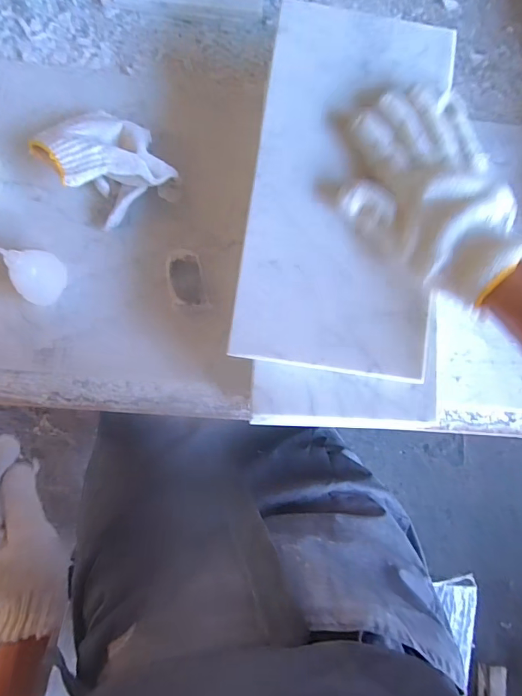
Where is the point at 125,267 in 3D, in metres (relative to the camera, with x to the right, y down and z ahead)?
(-0.129, -0.077, 0.415)

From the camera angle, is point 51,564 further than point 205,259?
No

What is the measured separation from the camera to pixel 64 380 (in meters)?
0.41

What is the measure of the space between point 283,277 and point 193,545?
25.9 cm

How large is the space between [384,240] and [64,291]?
29.1 cm

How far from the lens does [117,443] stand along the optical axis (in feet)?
1.69

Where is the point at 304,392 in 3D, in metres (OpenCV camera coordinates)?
(0.035, 0.036, 0.349)

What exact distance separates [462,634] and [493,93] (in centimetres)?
64.8

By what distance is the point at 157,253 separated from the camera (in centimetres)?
41.9

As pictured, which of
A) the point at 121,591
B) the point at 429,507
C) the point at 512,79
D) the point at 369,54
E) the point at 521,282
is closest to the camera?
the point at 521,282

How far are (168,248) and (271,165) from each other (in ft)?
0.43

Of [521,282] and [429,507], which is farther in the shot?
[429,507]

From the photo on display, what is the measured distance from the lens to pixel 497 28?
0.51 meters

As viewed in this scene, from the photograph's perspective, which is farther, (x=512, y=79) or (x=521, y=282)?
(x=512, y=79)

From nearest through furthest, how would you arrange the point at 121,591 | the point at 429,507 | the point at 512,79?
the point at 121,591 < the point at 512,79 < the point at 429,507

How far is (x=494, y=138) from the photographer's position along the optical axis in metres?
0.47

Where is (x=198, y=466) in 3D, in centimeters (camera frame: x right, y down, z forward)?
(-6.8, 12.9, 47.5)

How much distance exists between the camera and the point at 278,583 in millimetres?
345

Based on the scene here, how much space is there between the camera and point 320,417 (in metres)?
0.35

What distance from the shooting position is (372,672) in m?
0.23

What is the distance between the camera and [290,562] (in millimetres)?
364

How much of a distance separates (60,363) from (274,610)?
28.1 centimetres

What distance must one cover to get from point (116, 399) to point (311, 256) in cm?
22.6
